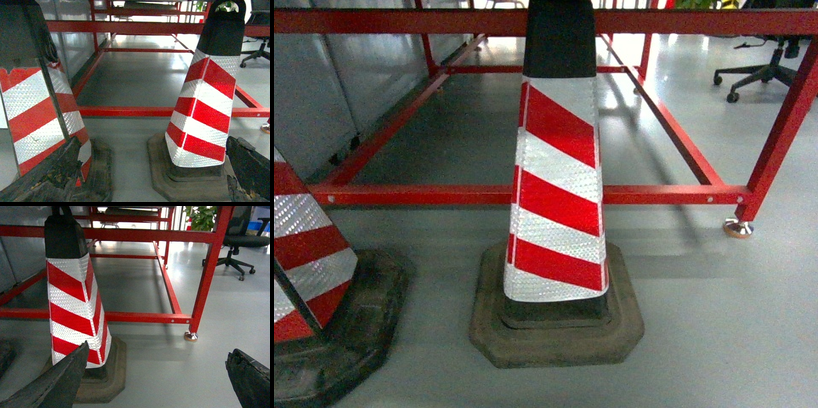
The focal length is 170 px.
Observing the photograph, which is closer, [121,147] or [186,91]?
[186,91]

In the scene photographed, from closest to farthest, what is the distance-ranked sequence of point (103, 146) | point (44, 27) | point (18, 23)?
point (18, 23), point (44, 27), point (103, 146)

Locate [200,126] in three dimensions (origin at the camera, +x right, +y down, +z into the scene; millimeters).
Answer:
(205, 71, 572)

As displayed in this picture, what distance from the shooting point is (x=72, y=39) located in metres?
1.346

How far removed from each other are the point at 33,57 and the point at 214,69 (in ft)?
1.564

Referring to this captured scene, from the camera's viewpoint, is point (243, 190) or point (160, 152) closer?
point (243, 190)

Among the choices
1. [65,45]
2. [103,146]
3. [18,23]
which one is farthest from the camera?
[65,45]

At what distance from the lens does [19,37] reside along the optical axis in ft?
1.219

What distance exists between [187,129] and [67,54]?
1071 millimetres

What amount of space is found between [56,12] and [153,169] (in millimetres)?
1118

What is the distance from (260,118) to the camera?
1.095 metres

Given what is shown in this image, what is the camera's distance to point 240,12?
0.453m

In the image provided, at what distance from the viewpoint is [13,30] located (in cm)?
36.5

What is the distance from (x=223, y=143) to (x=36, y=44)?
25.31 inches

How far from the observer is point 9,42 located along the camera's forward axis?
1.219ft

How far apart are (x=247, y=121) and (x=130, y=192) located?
0.859 metres

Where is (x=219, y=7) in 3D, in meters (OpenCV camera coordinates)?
(0.223, -0.273, 0.471)

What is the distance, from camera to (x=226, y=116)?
565 millimetres

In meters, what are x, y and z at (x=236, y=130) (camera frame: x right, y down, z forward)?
(0.567, 0.153, 0.988)

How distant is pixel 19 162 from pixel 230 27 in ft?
2.262

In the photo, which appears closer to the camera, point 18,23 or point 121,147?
point 18,23

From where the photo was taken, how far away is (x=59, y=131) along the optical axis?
45.9 cm

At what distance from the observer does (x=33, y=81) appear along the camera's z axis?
1.346ft
